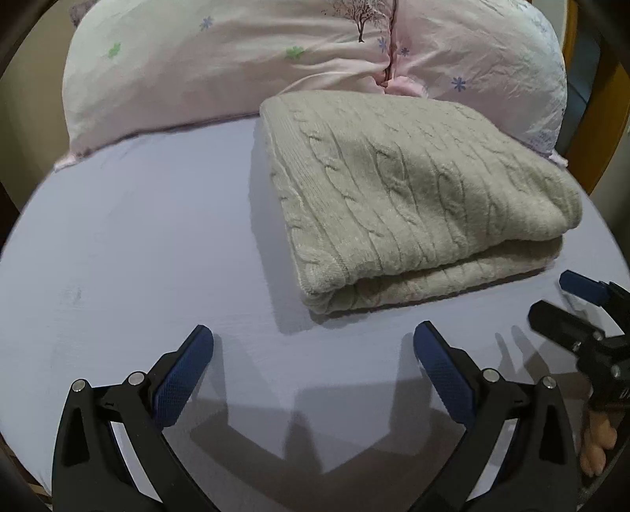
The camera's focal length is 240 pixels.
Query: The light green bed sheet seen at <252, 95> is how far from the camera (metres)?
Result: light green bed sheet not found
Query: What's the depth of the lavender bed sheet seen at <138, 256> in this frame (metres)?
Result: approximately 0.135 meters
Query: Say the depth of the surface at <382, 225>. Report lengths in metres.
Result: approximately 0.101 meters
